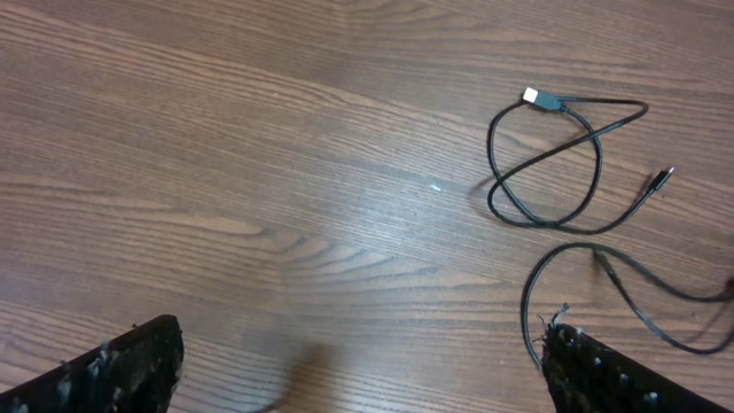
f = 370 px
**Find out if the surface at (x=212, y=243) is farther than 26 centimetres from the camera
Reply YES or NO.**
YES

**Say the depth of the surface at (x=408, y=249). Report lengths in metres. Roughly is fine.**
Looks like 0.39 metres.

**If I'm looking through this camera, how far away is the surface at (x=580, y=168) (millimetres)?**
The surface at (x=580, y=168) sits about 413 millimetres away.

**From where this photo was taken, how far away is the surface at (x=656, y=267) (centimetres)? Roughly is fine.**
Looks like 41 centimetres.

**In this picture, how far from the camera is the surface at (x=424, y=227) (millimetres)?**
About 391 millimetres from the camera.

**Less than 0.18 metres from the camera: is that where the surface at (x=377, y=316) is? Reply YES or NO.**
NO

